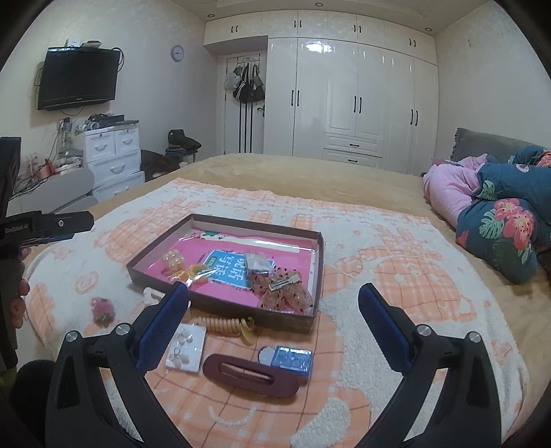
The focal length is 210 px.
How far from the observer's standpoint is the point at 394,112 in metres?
2.073

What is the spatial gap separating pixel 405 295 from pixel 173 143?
8.589 feet

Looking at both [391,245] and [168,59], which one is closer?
[391,245]

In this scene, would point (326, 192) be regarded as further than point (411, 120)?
No

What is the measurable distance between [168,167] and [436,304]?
1939 mm

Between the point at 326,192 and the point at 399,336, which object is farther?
the point at 326,192

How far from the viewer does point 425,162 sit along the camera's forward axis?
220.9 centimetres

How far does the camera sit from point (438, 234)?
0.522m

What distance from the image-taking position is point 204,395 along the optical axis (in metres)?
0.156

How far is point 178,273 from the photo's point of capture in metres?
0.312

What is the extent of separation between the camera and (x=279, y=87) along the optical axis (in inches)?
90.78

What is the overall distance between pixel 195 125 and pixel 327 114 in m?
1.842

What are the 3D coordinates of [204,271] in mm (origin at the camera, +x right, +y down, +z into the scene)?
(-114, 74, 331)

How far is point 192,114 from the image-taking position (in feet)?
8.267

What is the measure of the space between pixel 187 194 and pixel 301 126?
2226 mm

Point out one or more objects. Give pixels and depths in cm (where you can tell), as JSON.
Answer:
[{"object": "shallow box", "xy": [162, 249]}, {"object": "maroon hair clip", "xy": [250, 376], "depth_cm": 17.4}, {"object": "coil hair tie", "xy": [224, 325]}, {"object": "blue packet", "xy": [293, 360], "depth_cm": 18.9}]

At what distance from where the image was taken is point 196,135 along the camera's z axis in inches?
108.25

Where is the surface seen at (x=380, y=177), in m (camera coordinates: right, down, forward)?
(0.716, -0.328, 1.262)
